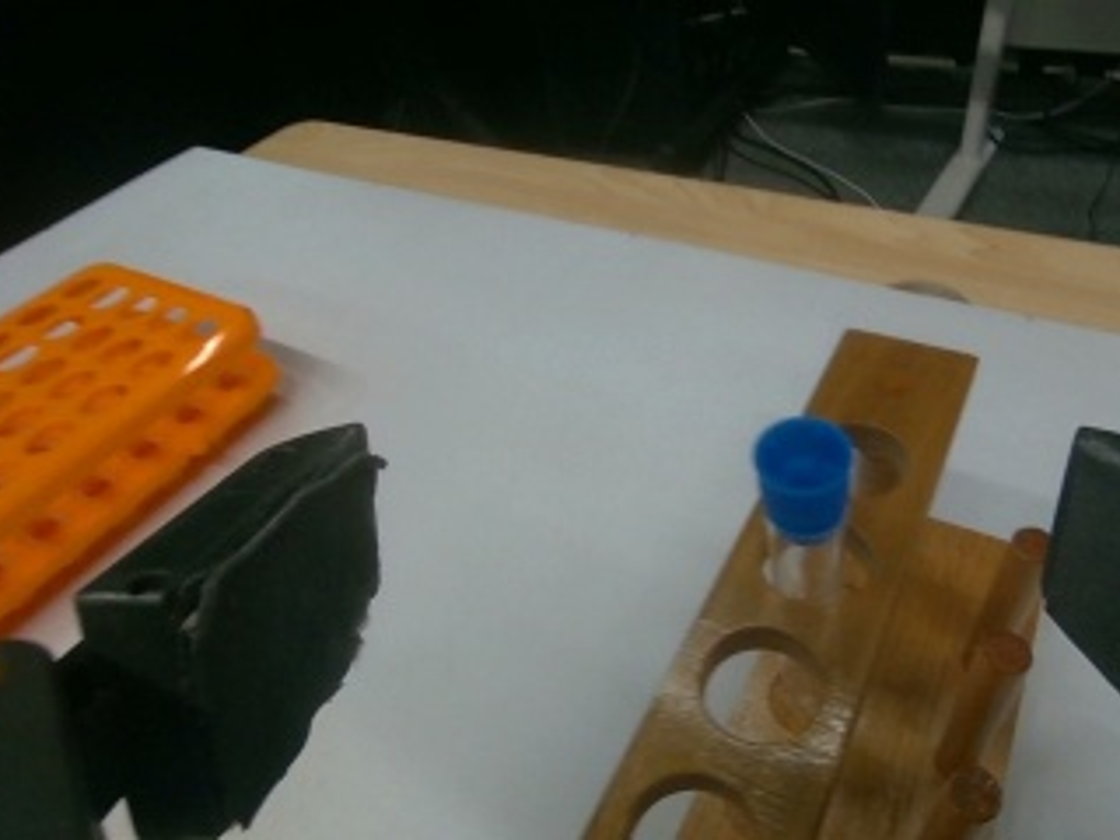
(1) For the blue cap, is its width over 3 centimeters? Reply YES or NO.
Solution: NO
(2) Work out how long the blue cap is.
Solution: From one end to the other, the blue cap is roughly 2.1 centimeters.
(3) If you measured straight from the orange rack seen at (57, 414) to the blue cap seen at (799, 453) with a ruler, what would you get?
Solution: The real-world distance between the orange rack seen at (57, 414) and the blue cap seen at (799, 453) is approximately 29.7 centimeters.
